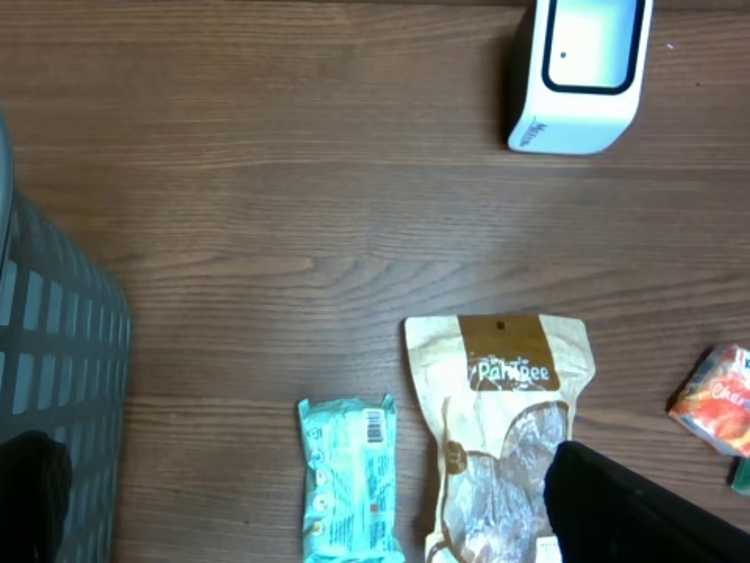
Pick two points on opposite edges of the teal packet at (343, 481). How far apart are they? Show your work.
Real size: about 6.7 cm
Edges: (306, 484), (393, 479)
Size in the image = sqrt((393 - 306)^2 + (484 - 479)^2) = 87 px
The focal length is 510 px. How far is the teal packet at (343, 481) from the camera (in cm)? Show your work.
Depth = focal length * real size / size in the image = 510 * 6.7 / 87 = 39.3 cm
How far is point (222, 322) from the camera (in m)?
0.432
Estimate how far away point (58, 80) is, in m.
0.475
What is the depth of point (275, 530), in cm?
40.3
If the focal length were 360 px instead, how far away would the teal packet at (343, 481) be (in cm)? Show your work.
Depth = focal length * real size / size in the image = 360 * 6.7 / 87 = 27.7 cm
